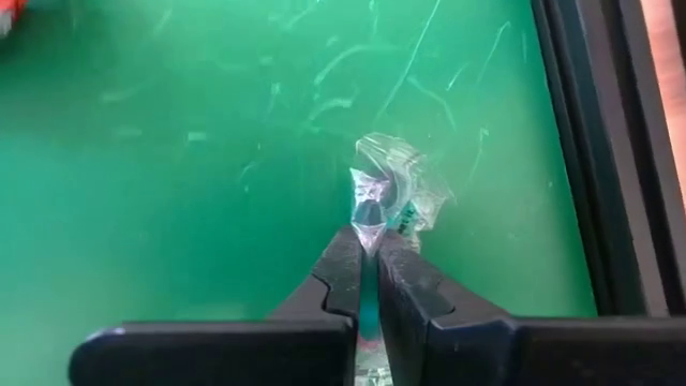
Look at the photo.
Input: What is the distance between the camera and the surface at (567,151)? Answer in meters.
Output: 0.104 m
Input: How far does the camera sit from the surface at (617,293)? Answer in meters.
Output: 0.105 m
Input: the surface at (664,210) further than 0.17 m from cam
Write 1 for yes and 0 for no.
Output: 0
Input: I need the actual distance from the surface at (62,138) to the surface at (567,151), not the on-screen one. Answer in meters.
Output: 0.137 m
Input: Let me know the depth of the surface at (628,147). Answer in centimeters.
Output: 9.7 cm
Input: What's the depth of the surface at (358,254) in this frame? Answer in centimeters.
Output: 8.6 cm
